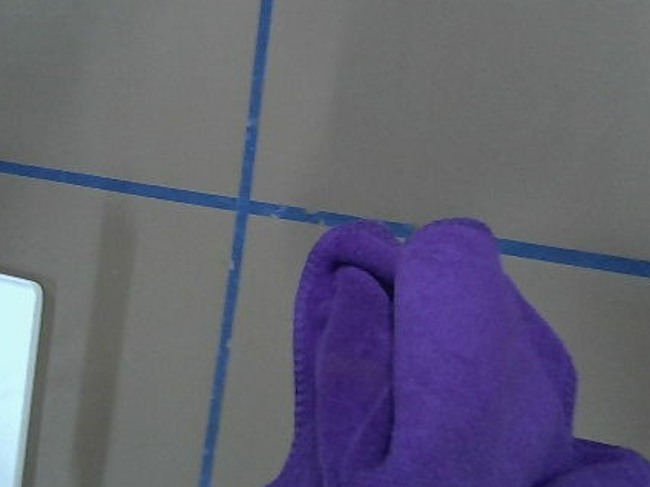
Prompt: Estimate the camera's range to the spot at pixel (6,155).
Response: 597 millimeters.

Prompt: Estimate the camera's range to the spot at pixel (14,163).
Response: 594 millimeters.

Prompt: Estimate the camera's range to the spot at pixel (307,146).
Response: 499 millimeters.

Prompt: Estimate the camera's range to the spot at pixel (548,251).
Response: 444 millimeters.

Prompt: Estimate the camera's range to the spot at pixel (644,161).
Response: 424 millimeters.

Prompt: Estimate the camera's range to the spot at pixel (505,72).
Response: 451 millimeters.

